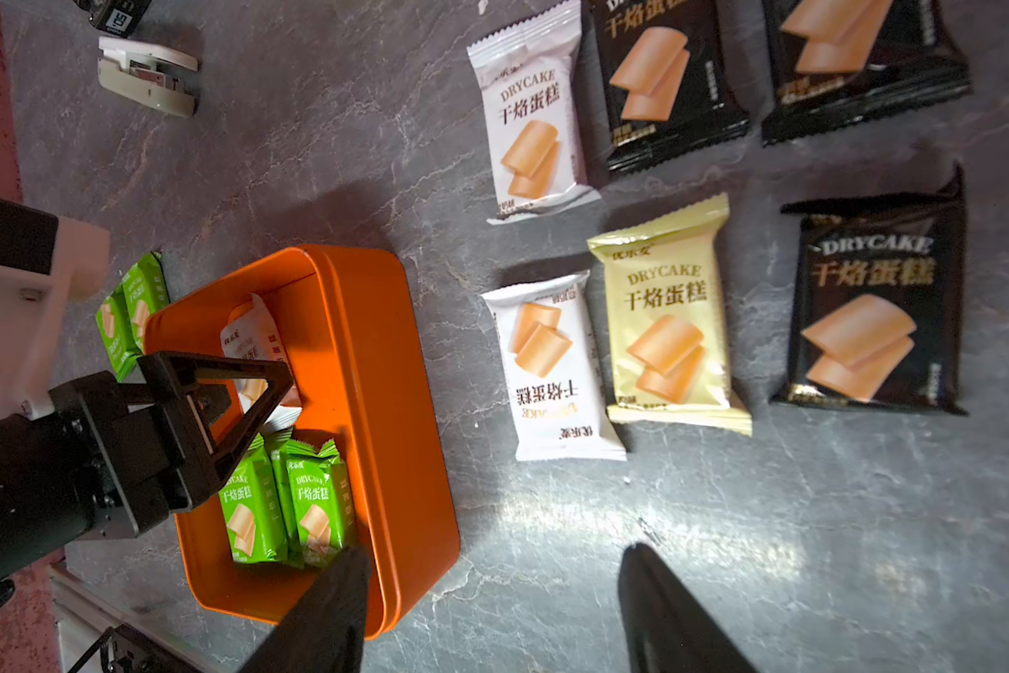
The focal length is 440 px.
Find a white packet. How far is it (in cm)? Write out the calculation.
Pixel: (563, 425)
Edge pixels: (507, 385), (598, 366)
Size in the image = √((598 - 507)² + (385 - 366)²) = 93 px
Physical size ≈ 4.5 cm
Depth = focal length × physical size / size in the image = 440 × 4.5 / 93 = 21.3 cm
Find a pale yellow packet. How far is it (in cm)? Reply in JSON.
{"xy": [658, 258], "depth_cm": 17.7}
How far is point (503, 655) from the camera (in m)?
0.248
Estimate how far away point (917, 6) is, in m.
0.135
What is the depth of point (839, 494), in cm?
16.7
